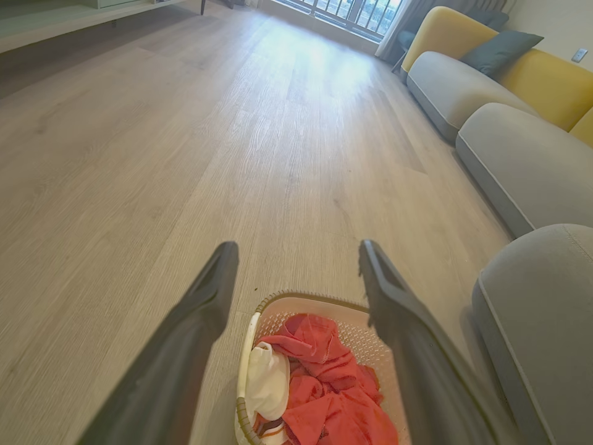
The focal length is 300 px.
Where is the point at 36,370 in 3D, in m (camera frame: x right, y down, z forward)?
(-0.394, 0.224, 0.457)

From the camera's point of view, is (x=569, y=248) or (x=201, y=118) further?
(x=201, y=118)

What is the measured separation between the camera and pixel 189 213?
2.541 ft

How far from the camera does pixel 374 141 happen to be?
59.81 inches

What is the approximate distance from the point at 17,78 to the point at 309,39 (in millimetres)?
2527

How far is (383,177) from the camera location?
1250mm

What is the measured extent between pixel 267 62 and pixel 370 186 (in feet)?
4.108

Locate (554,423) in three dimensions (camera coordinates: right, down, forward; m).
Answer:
(0.436, 0.342, 0.482)

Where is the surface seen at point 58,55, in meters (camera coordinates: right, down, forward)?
(-0.936, -0.656, 1.153)

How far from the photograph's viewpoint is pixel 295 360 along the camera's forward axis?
1.658 ft

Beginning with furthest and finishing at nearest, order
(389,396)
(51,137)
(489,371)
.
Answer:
(51,137) → (489,371) → (389,396)

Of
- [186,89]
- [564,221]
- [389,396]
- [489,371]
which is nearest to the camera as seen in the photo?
[389,396]

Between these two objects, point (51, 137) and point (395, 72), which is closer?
point (51, 137)

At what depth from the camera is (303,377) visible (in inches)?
18.95

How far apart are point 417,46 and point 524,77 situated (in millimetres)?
1009

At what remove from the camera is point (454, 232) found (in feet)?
3.624

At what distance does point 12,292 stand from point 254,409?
467 millimetres

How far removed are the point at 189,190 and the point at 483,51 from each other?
9.040 ft

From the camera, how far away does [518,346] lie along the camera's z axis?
0.586 m

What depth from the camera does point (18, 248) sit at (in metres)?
0.579

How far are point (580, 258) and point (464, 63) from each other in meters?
2.576

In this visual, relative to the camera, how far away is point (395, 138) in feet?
5.378

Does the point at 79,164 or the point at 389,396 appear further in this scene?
the point at 79,164
